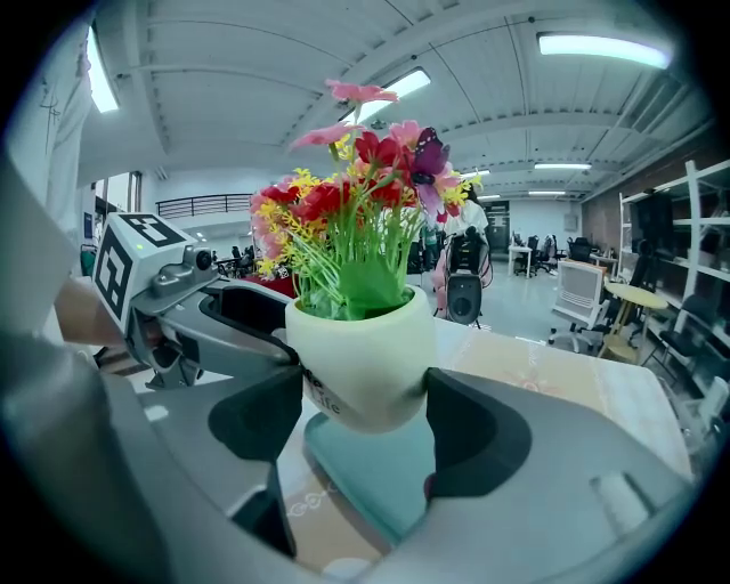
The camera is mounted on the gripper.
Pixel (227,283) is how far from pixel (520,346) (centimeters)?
56.2 centimeters
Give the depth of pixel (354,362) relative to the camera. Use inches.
3.0 inches
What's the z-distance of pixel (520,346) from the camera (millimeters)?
320 millimeters
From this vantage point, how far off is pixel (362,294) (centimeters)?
9.2 centimeters
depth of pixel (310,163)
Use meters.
2.927 meters
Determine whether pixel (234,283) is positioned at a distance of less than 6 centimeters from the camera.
no
